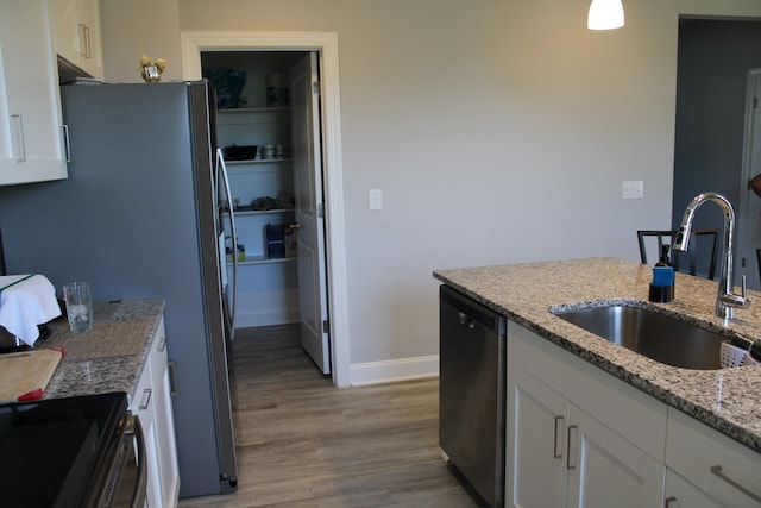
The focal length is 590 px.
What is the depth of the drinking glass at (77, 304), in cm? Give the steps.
Edges: (75, 281), (82, 332)
Physical size ≈ 17.3 cm
Size in the image = sqrt((82 - 75)^2 + (332 - 281)^2) = 51 px
Depth = focal length * physical size / size in the image = 590 * 17.3 / 51 = 200.1 cm
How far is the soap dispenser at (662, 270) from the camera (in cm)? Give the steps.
Edges: (664, 244), (661, 303)
Physical size ≈ 19.5 cm
Size in the image = sqrt((664 - 661)^2 + (303 - 244)^2) = 59 px
Depth = focal length * physical size / size in the image = 590 * 19.5 / 59 = 195.0 cm
